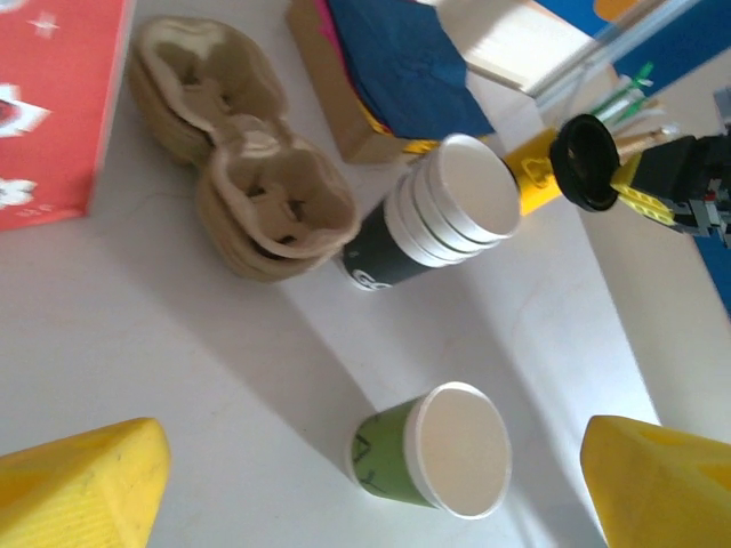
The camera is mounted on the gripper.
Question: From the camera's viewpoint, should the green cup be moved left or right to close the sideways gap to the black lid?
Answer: right

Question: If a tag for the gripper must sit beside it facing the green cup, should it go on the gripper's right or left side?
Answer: right

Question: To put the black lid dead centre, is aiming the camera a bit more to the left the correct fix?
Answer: no

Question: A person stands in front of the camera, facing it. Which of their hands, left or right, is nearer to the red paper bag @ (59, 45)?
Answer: right

